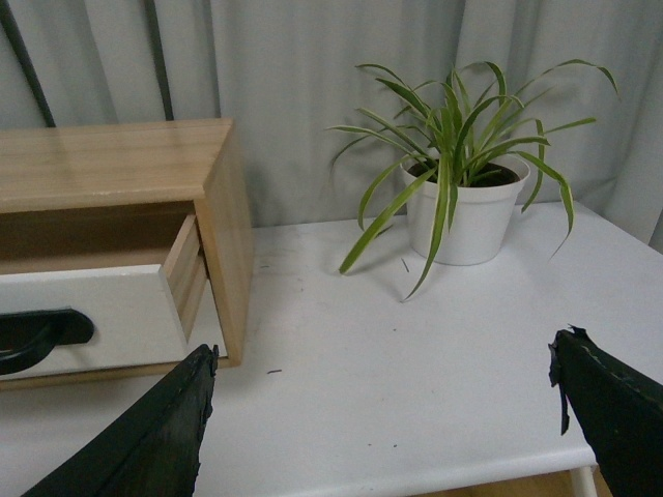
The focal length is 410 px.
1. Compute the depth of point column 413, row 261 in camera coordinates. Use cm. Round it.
64 cm.
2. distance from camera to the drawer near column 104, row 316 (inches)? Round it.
11 in.
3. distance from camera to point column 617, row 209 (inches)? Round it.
29 in.
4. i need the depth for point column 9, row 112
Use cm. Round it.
58 cm.
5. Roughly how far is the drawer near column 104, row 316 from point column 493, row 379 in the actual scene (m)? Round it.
0.38 m.
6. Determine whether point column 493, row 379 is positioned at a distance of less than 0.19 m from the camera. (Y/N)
N.
